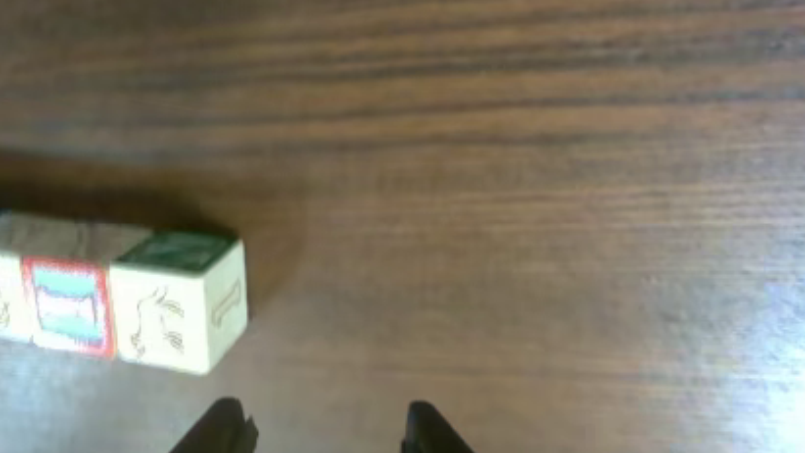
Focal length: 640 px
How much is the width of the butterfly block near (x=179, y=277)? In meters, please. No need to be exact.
About 0.04 meters
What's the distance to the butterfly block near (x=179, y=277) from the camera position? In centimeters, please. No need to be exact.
About 17 centimeters
